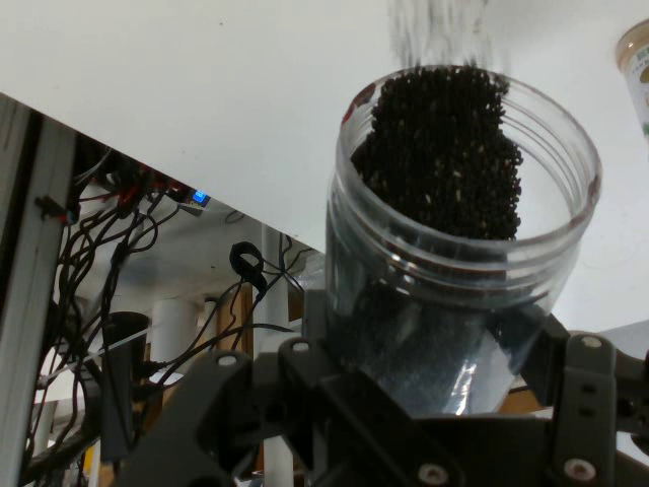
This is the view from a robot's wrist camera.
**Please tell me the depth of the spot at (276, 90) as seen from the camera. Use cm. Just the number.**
35.8

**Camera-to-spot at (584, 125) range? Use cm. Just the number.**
40.5

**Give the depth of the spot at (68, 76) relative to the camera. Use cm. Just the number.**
33.9

